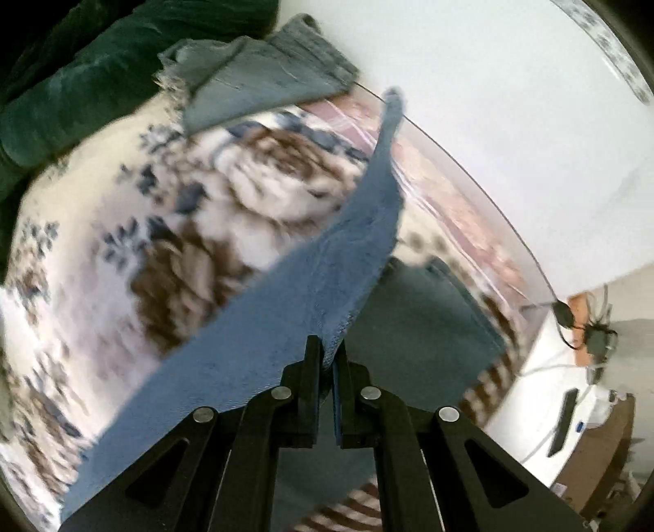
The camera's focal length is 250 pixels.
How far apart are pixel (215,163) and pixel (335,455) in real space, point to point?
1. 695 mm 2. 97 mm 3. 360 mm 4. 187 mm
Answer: 3. 360 mm
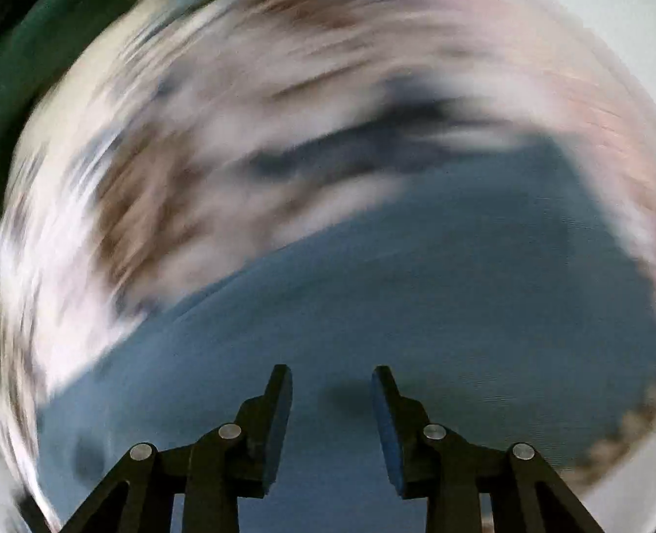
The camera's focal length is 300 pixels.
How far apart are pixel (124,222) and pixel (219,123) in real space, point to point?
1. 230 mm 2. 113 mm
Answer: 2. 113 mm
